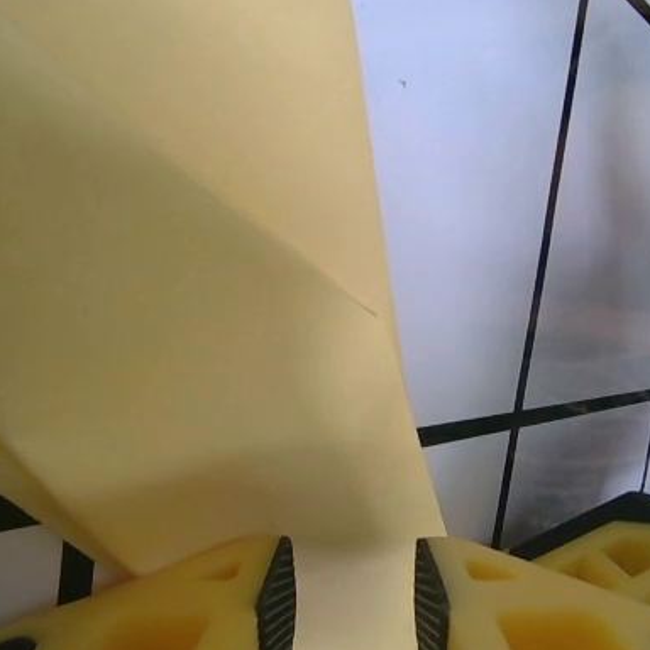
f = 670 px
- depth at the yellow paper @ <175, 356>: 7.7 cm
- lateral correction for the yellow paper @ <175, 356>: left
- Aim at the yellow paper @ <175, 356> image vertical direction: up
